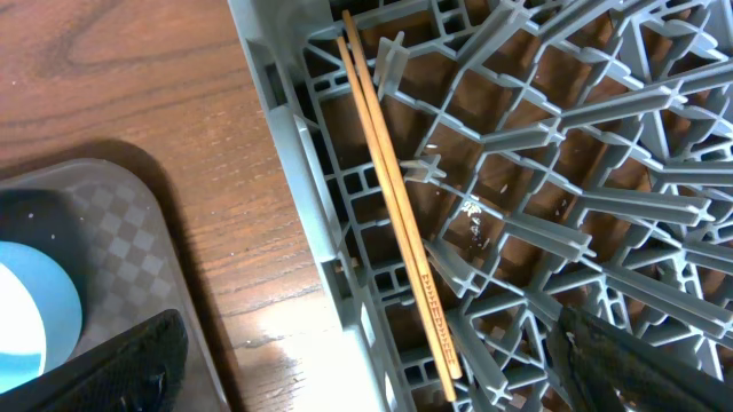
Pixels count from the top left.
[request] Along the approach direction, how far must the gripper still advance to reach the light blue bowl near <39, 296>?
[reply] 10.4 cm.
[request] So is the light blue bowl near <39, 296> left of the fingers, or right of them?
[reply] Left.
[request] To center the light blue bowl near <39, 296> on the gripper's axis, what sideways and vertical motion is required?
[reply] 19.4 cm to the left and 7.0 cm down.
